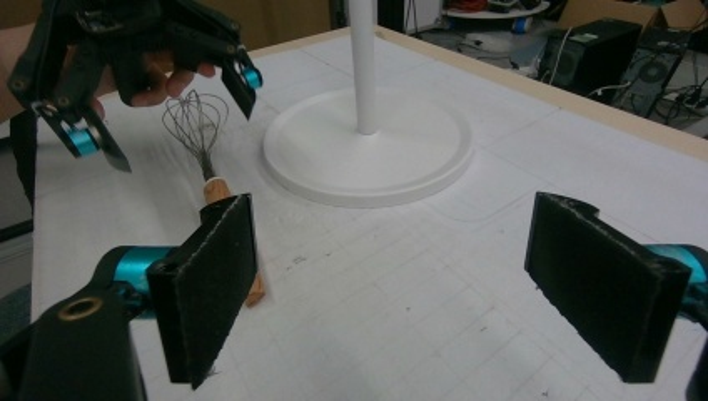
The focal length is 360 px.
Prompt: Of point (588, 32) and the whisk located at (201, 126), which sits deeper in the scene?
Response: point (588, 32)

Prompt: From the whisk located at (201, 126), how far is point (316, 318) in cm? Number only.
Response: 29.1

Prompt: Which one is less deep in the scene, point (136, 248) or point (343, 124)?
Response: point (136, 248)

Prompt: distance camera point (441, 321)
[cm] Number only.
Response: 21.3

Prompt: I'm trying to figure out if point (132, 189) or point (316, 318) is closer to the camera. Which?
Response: point (316, 318)

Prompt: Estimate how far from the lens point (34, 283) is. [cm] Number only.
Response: 25.2

